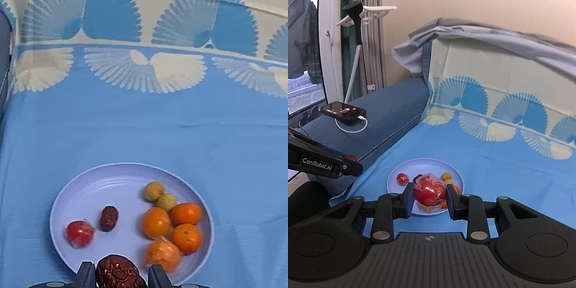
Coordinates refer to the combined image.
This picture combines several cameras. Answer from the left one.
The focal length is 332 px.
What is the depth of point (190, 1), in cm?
66.6
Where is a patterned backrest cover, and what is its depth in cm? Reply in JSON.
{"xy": [223, 5], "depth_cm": 67.5}
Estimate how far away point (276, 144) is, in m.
0.562
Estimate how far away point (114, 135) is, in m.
0.551
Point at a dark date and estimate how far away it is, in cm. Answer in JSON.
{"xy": [108, 218], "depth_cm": 40.8}
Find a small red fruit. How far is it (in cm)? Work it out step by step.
Location: (80, 234)
Opposite edges: (64, 234), (94, 234)
Apparent size = 94 - 64 = 30 px
Physical size ≈ 3.5 cm
Distance from the camera = focal length × physical size / apparent size = 332 × 3.5 / 30 = 38.7 cm
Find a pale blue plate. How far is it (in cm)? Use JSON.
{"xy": [89, 192], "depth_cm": 44.7}
